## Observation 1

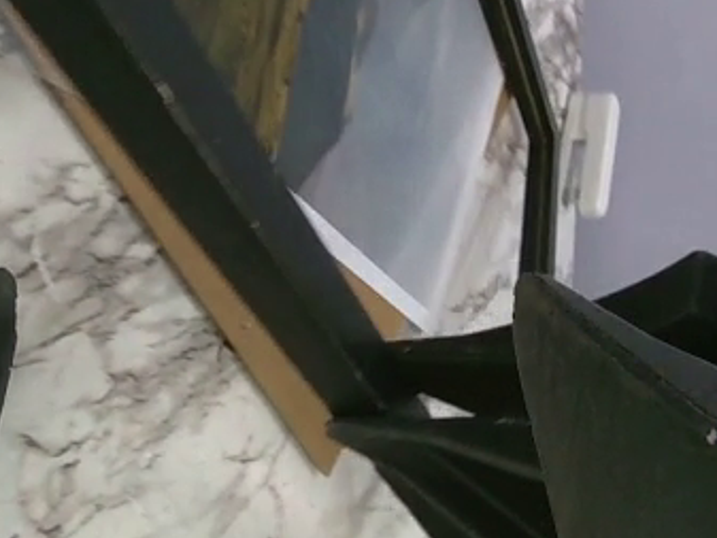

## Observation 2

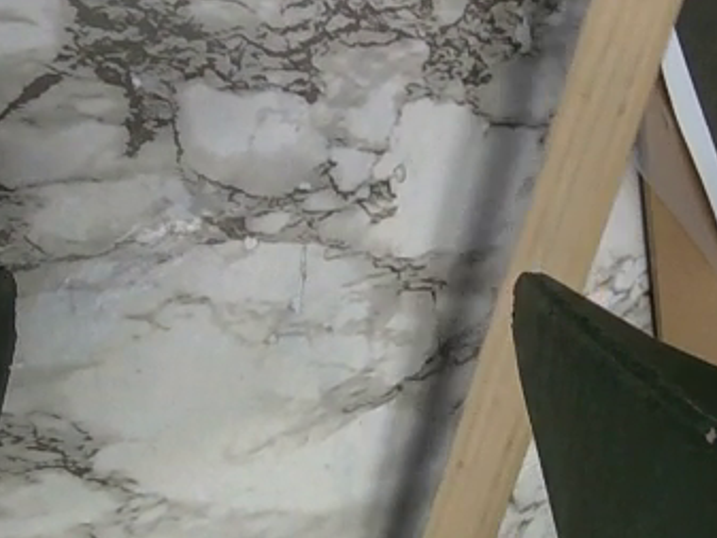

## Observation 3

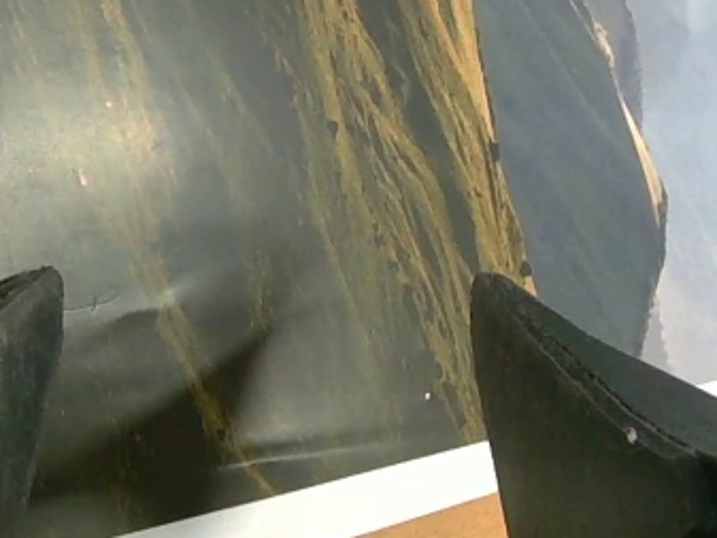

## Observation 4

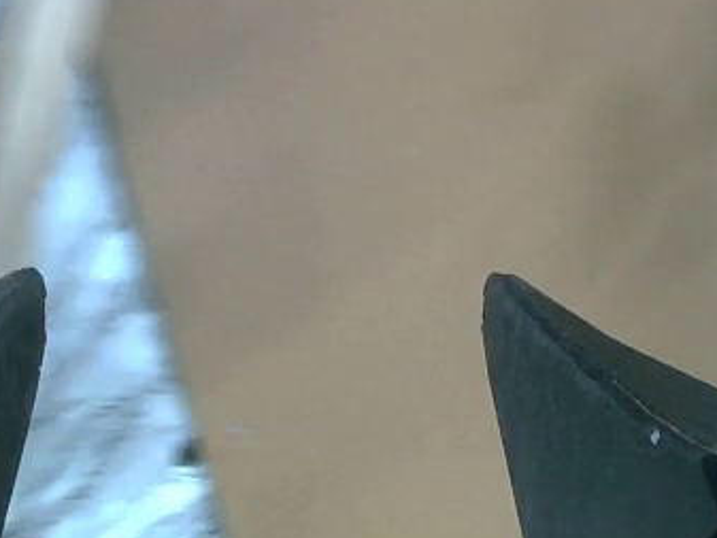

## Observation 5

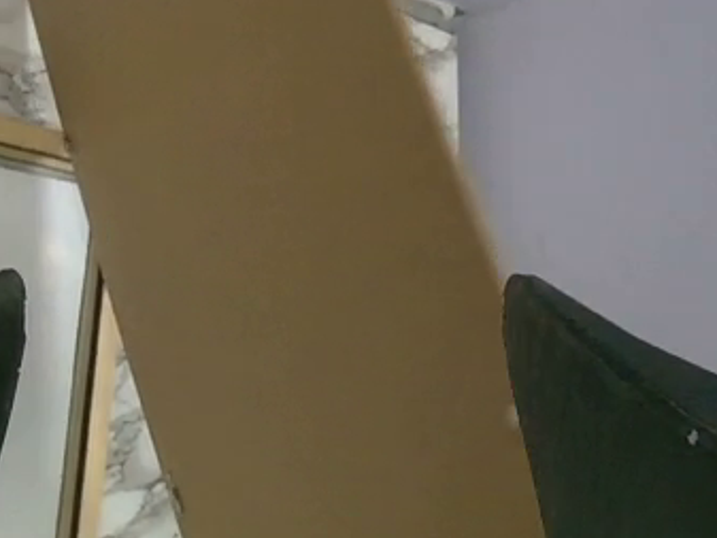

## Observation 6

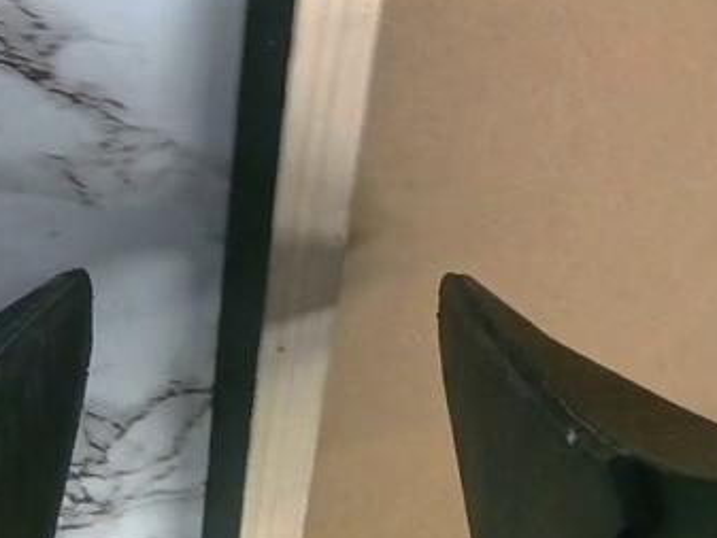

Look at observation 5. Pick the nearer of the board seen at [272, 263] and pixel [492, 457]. pixel [492, 457]
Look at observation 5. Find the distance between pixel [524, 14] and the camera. approx. 88.9 centimeters
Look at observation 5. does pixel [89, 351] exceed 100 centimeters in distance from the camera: no
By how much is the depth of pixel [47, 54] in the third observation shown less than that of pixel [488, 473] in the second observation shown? 8.2 centimeters
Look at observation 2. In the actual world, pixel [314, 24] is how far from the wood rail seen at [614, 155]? approx. 8.3 centimeters
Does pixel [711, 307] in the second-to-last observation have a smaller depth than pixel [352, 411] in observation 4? no
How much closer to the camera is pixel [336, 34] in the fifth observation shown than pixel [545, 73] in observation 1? 41.7 centimeters
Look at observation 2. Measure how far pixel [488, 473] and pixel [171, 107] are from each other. approx. 13.2 centimeters
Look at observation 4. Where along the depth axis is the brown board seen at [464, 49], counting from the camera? approx. 27.6 centimeters
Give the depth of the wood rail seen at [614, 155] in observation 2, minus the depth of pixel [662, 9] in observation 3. -3.9 centimeters
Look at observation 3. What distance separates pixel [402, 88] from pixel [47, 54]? approx. 8.1 centimeters
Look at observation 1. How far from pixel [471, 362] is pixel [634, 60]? approx. 55.8 centimeters
